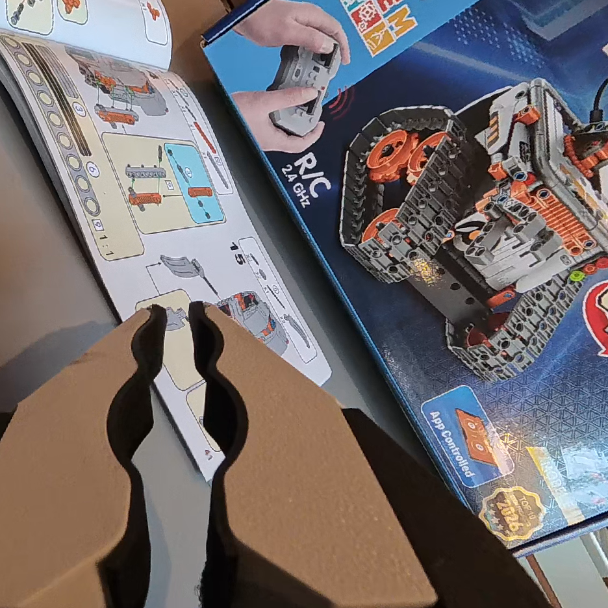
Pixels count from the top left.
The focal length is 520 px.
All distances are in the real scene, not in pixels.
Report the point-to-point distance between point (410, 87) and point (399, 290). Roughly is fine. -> around 10cm
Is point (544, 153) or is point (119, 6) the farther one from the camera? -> point (544, 153)
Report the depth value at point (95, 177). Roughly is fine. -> around 19cm
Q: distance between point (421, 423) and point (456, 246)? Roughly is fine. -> around 9cm
